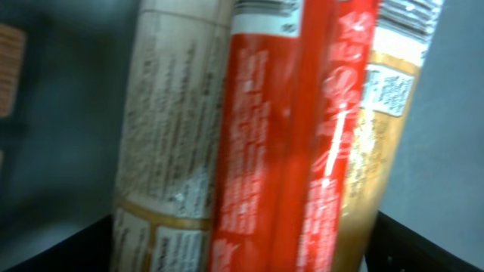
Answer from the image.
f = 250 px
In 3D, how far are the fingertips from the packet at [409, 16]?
It's 84 mm.
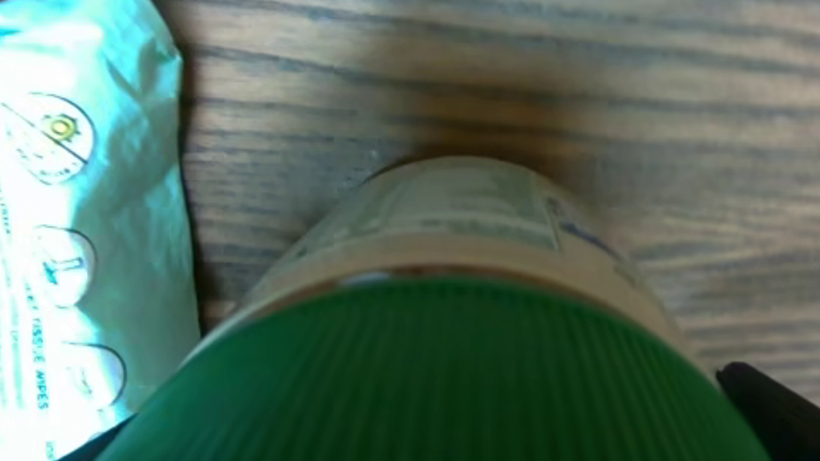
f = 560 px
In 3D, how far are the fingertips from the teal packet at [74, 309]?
It's 66 mm.
